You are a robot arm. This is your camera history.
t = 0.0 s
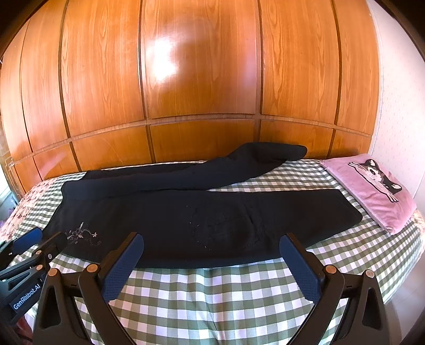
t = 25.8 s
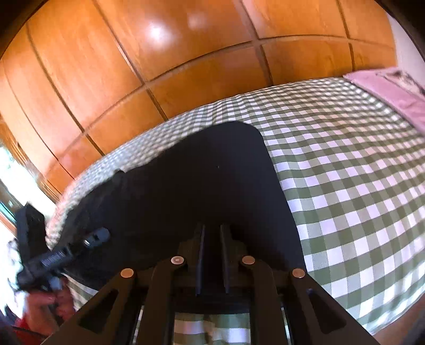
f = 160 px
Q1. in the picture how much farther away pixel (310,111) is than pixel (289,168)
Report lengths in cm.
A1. 7.5 cm.

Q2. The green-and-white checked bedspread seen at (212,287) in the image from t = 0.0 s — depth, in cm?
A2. 21.8 cm.

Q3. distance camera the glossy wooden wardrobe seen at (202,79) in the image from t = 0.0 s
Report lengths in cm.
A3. 44.4 cm.

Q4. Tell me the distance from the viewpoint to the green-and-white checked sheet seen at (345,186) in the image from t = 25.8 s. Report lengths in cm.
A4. 12.9 cm.

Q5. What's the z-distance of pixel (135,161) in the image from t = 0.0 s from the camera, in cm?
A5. 58.7 cm.

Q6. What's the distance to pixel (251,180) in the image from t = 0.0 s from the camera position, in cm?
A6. 43.0 cm.

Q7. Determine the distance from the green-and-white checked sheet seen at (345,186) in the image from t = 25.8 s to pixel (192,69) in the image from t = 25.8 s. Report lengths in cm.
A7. 49.2 cm.

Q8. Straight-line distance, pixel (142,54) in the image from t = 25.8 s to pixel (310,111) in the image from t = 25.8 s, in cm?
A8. 49.3 cm.

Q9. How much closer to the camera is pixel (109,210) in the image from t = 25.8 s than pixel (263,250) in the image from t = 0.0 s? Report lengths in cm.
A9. 3.6 cm.

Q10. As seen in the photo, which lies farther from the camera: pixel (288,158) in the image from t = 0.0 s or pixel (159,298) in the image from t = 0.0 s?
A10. Pixel (288,158) in the image from t = 0.0 s.

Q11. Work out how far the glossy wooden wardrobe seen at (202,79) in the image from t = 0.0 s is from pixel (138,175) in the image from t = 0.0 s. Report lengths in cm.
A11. 34.9 cm.

